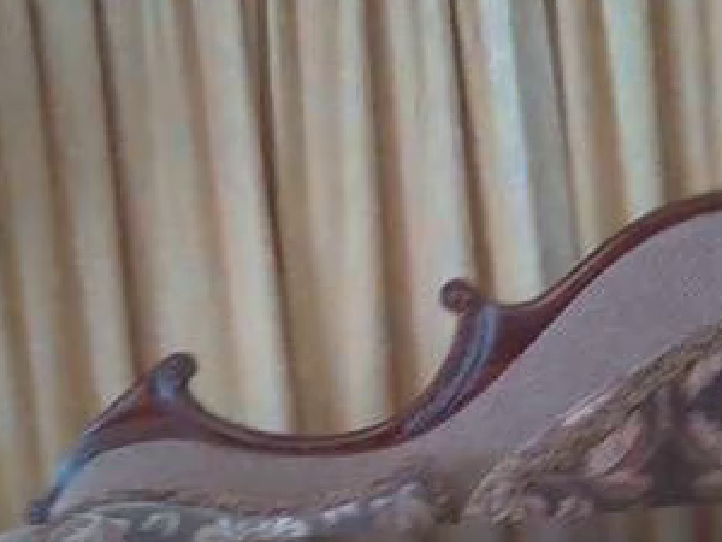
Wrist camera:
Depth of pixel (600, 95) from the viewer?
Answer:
2235 mm.
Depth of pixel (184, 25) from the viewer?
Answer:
2414 mm.
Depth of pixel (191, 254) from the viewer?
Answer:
2407 mm.
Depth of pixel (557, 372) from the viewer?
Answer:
1650 mm.
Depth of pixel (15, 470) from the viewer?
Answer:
2485 mm.
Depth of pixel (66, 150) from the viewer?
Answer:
2457 mm.
